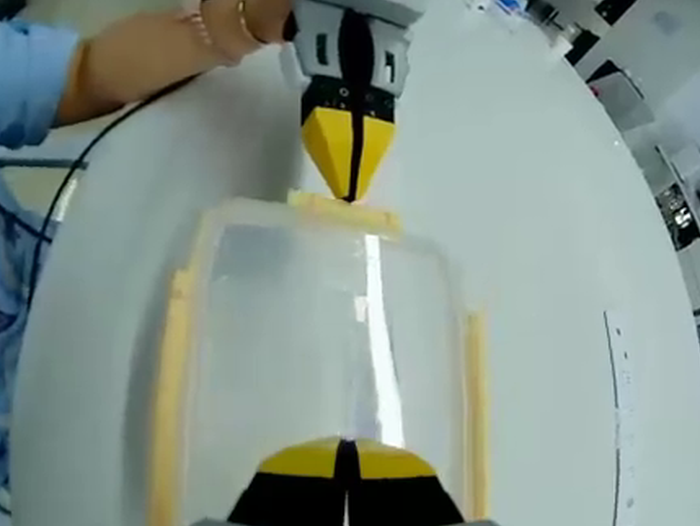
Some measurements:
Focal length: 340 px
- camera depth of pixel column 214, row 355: 18.9 centimetres
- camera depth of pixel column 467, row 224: 31.4 centimetres
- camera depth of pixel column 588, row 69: 224.6 centimetres
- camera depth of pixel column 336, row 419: 19.7 centimetres
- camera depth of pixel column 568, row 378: 28.1 centimetres
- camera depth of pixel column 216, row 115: 27.3 centimetres
